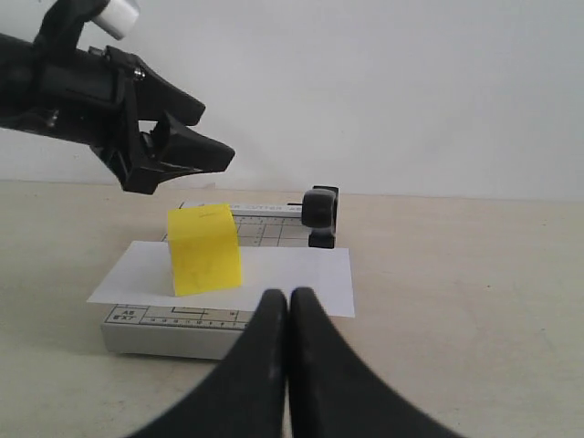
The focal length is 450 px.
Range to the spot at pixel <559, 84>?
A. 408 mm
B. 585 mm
B.
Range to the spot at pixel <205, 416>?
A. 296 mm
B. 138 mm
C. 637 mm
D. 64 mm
D.
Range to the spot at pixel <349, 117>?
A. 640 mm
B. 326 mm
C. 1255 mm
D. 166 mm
A.
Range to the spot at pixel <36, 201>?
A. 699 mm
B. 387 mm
A.
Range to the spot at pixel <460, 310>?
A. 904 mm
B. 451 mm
B.
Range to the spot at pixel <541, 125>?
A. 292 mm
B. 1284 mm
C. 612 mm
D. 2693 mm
C.
